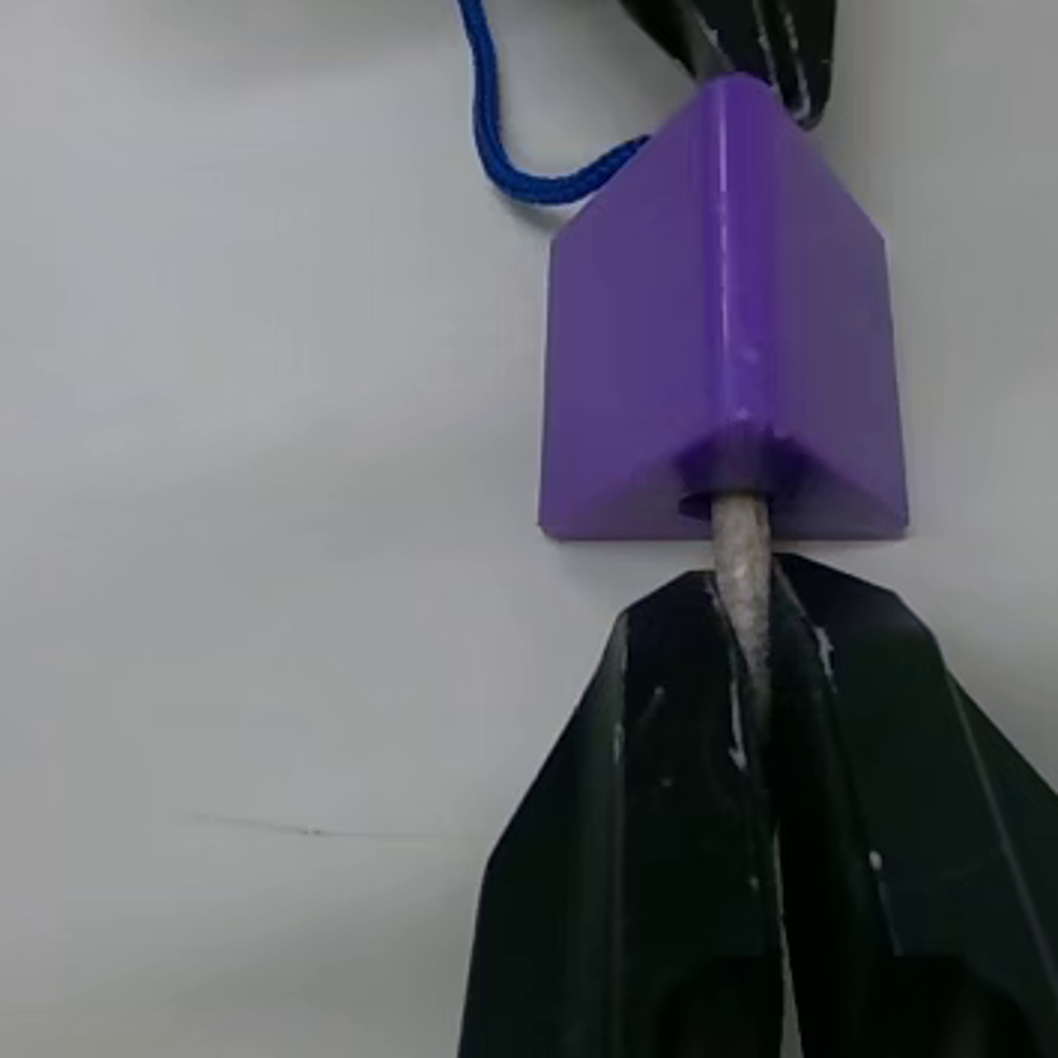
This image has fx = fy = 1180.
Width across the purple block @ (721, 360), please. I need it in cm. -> 3.0 cm wide.
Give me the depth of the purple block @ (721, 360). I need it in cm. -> It's roughly 8.5 cm from the lens.
